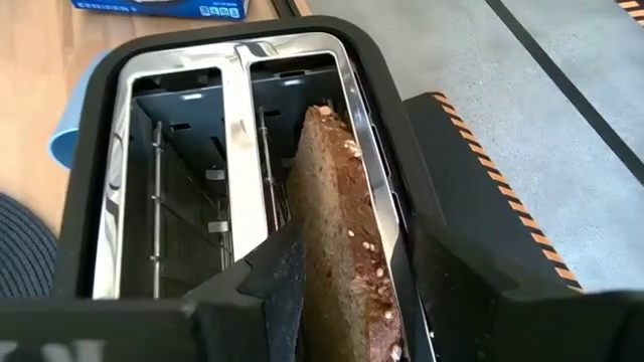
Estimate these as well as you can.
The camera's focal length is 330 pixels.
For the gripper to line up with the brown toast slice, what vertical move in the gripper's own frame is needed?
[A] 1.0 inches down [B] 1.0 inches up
A

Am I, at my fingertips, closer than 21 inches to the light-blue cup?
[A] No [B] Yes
B

